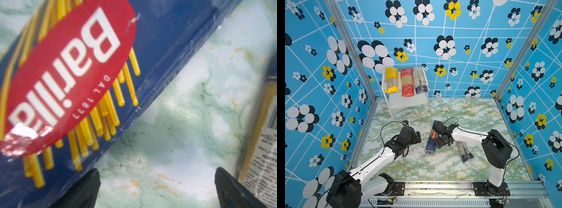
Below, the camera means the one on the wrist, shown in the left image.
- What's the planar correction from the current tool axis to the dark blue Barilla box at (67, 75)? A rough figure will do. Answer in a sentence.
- For a straight-on approach to the dark blue Barilla box at (67, 75), shift the end effector 4 centimetres left and 7 centimetres up.
